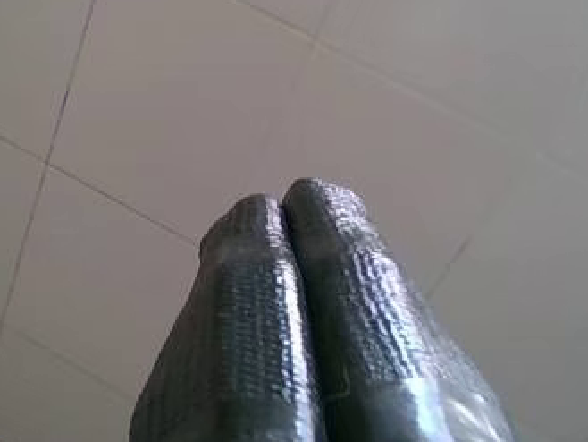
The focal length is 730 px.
The real-world distance between the point at column 27, row 373 and the point at column 533, row 124 is approximately 26 in.
The distance from the camera to the point at column 122, row 217 comes out to 30 in.
The range from the camera to the point at column 236, row 290 is 3 in.
Between the point at column 151, row 401 and the point at column 528, row 52, the lens is nearest to the point at column 151, row 401.
